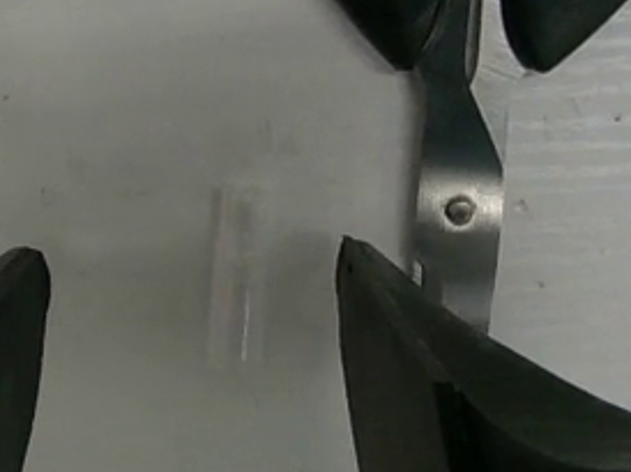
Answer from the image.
The photo places the point at (489, 72) at a depth of 14.8 centimetres.
The point at (519, 132) is at a depth of 15.4 centimetres.
In camera coordinates, the point at (219, 399) has a depth of 17.5 centimetres.
From where the picture was taken, the point at (533, 139) is about 15.5 centimetres away.
The offset in depth of the point at (127, 406) relative to the point at (339, 26) is 2.7 centimetres.
